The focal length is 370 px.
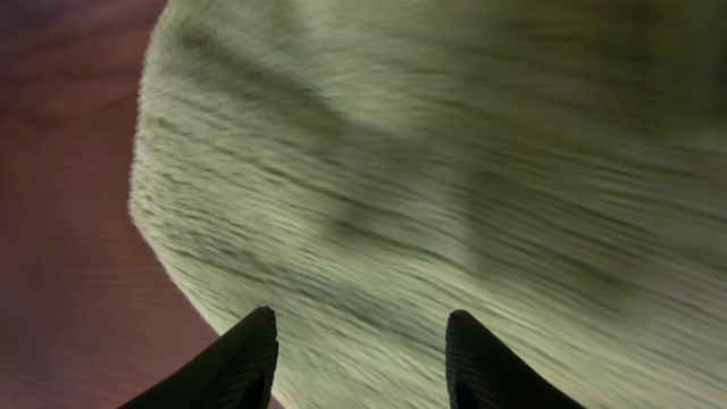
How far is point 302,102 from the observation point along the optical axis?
0.121 meters

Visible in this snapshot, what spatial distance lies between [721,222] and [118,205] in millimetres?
217

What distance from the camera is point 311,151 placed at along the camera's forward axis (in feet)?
0.406

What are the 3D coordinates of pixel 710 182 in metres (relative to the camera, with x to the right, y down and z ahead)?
(0.080, -0.005, 0.083)

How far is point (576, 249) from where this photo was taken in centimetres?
9.8

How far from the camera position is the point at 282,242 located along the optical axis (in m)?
0.137

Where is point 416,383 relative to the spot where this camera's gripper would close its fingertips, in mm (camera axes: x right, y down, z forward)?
(20, 28, 33)

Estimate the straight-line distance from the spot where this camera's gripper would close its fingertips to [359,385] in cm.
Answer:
5.5

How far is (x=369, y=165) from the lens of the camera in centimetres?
11.6

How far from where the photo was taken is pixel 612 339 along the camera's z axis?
0.099m

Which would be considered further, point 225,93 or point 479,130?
point 225,93

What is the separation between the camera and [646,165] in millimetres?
87

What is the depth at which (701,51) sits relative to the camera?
0.259 feet

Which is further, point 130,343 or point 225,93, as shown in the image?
point 130,343

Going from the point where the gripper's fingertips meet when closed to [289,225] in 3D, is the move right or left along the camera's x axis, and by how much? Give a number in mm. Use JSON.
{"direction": "left", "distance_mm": 26}

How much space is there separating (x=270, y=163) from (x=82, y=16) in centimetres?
10.9

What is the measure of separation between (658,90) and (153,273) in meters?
0.198

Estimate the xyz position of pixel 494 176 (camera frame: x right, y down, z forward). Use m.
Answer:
(0.037, -0.007, 0.102)

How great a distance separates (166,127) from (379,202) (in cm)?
9.5

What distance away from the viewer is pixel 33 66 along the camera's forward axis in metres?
0.175

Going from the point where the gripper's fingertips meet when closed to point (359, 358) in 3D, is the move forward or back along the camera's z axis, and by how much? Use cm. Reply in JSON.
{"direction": "forward", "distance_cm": 4.1}

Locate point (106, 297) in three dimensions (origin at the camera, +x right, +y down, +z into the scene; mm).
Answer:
(-136, 51, 196)

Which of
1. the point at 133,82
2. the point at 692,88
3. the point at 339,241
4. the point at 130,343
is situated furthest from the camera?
the point at 130,343

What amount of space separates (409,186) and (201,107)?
0.085m

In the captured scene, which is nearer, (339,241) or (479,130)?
(479,130)

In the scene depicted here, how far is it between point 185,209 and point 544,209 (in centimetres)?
13.4

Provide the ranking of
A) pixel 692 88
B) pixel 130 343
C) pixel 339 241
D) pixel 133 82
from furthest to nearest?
pixel 130 343 > pixel 133 82 > pixel 339 241 > pixel 692 88
